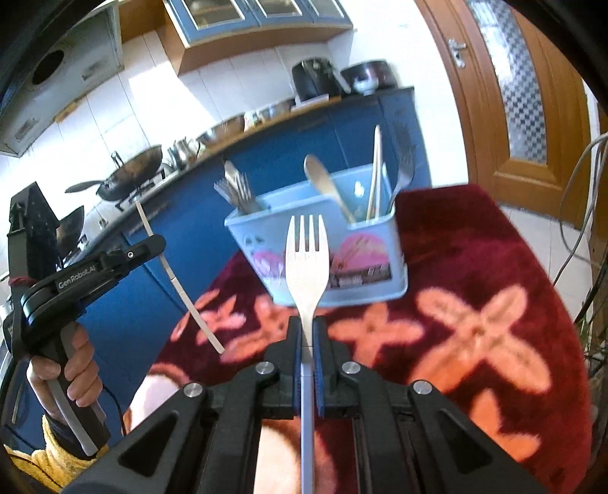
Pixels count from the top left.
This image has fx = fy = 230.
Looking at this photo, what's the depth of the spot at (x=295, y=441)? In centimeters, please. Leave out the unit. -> 16.4
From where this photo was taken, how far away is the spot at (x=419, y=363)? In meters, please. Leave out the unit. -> 0.181
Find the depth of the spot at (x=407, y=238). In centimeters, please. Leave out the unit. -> 34.0
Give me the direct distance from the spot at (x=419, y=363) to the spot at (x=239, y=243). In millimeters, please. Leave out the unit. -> 245
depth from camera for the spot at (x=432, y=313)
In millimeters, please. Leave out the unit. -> 221
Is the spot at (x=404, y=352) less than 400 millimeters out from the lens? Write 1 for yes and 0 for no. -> 1
